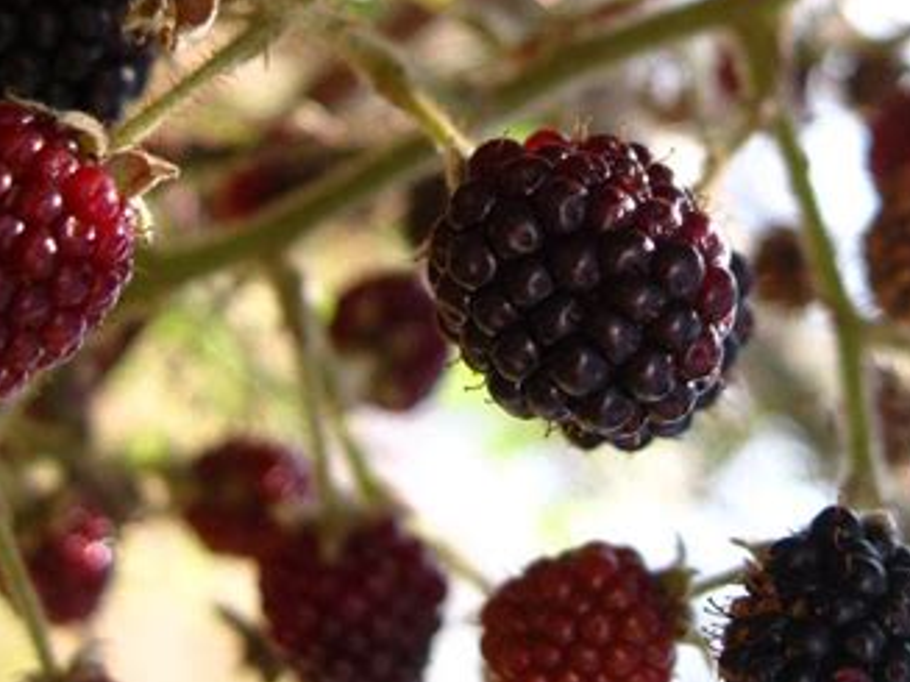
Need depth of the berry stem at (841,318) from the camera. I need it in centimeters. 21.7 cm.
Tell me the distance from the viewpoint to the black ripe blackberry at (585,288). I need it in centimeters. 17.6 cm.
Give me the range from the camera to the spot at (407,357). I need it in centimeters. 25.8 cm.
closer one? the spot at (624,649) / the spot at (73,491) The spot at (624,649).
depth from camera for the spot at (621,675)
I need it in centimeters. 19.6 cm.
